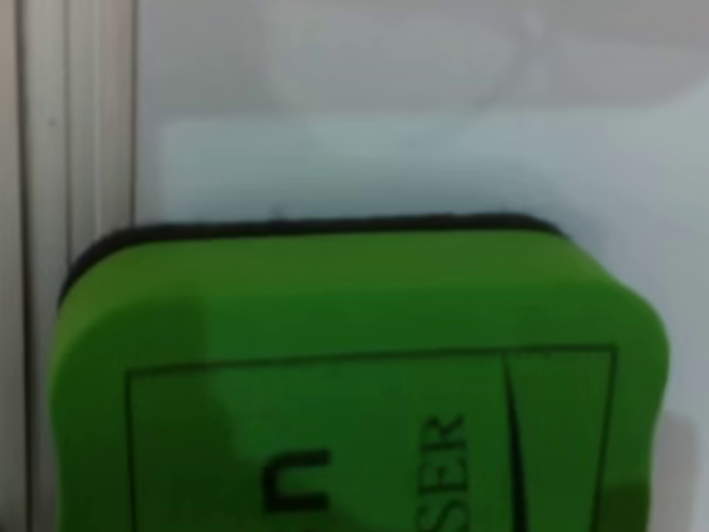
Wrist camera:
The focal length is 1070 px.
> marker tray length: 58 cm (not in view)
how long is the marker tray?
58 cm
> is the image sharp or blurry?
blurry, a bit dim
> Estimate the distance between the camera and the surface at (261, 359).
8.8 centimeters.
> The surface at (465, 314) is how far from the camera?
9.1 centimeters.
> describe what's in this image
A green eraser with a dark felt pad and black printing sits against a pale, glossy surface, next to a light vertical frame or trim on the left.
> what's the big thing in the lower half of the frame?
a green board eraser
> Can you tell how far the surface at (461, 367) is from the camera?
9.2 centimeters.
> Is the eraser at (360, 486) in excess of 7.3 centimeters from the lens? Return a boolean.
True
